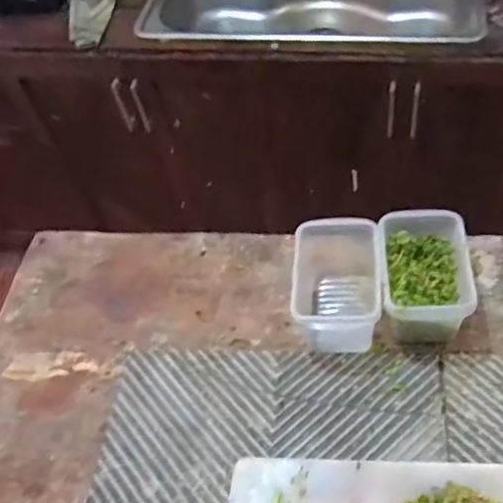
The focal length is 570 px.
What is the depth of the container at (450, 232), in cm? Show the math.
Edges: (427, 209), (427, 342)
Actual size: about 17.0 cm
Size in the image = 342 - 209 = 133 px
Distance from the camera = focal length * actual size / size in the image = 570 * 17.0 / 133 = 72.9 cm
